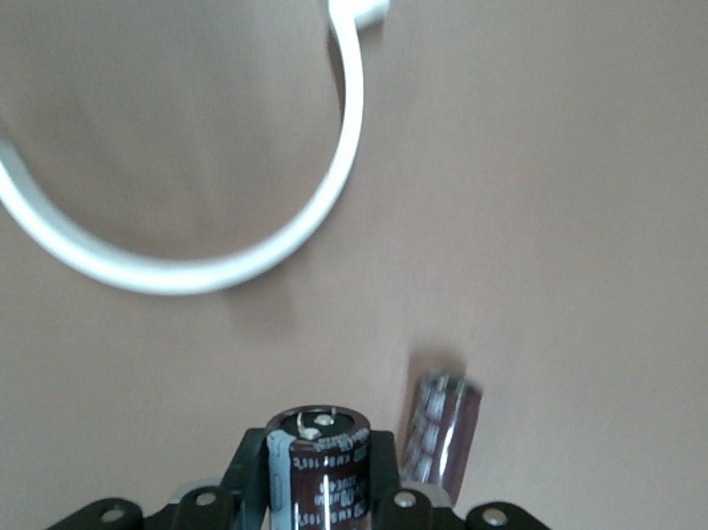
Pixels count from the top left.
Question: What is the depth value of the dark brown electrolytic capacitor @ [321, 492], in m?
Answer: About 0.134 metres from the camera.

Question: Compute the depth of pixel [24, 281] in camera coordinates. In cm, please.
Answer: Close to 23.7 centimetres.

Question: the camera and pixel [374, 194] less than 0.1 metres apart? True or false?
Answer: False.

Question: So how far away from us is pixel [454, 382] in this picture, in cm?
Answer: About 24.6 centimetres from the camera.

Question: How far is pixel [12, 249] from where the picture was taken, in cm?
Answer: About 23.5 centimetres from the camera.

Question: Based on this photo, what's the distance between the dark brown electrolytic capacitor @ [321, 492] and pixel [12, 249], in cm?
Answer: Roughly 19.2 centimetres in a straight line.

